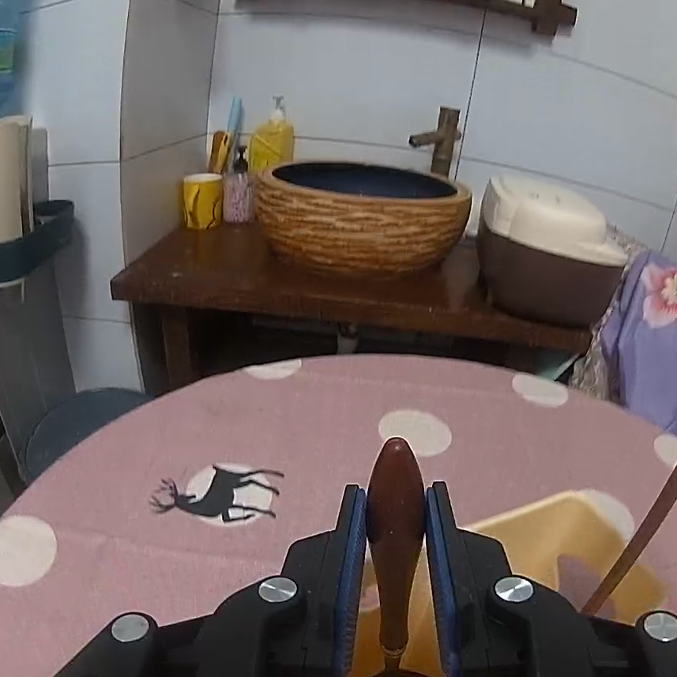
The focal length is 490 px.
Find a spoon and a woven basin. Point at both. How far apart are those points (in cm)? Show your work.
Spoon: pixel (396, 556), depth ≈ 11.5 cm
Woven basin: pixel (364, 224), depth ≈ 68.1 cm
Difference in the image plane ≈ 26.7 cm
Depth difference = 68.1 - 11.5 = 56.6 cm
Distance = sqrt(difference in the image plane^2 + depth difference^2) = sqrt(26.7^2 + 56.6^2) = 62.6 cm
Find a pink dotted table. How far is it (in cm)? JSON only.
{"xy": [119, 556], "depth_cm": 29.6}
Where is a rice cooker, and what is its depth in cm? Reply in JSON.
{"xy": [546, 256], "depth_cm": 64.7}
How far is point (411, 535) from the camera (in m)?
0.115
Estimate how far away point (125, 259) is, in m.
0.728
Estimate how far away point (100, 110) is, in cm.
58.1
